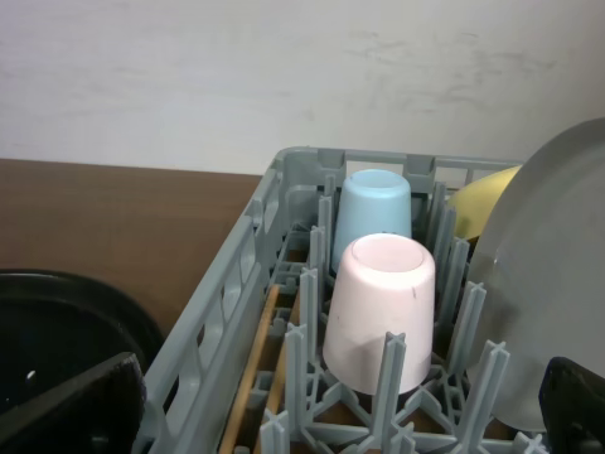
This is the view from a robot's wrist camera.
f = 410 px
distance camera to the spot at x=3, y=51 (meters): 0.606
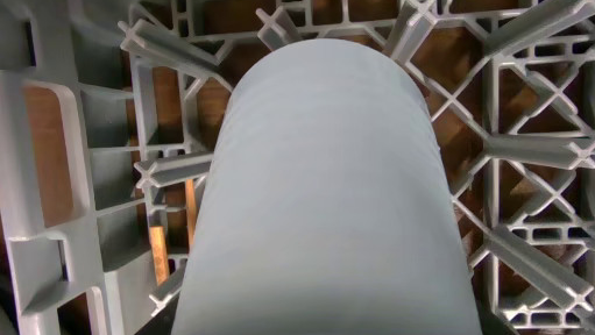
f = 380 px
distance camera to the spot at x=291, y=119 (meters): 0.098
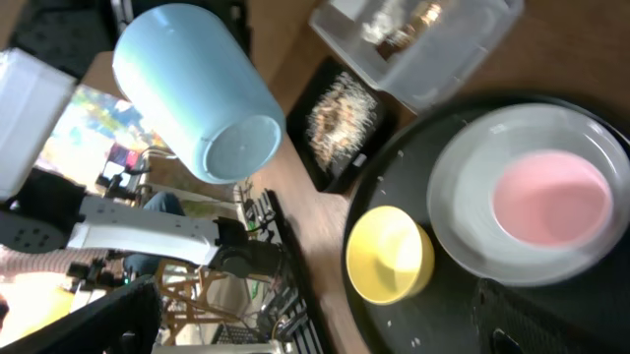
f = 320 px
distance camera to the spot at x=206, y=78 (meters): 0.183
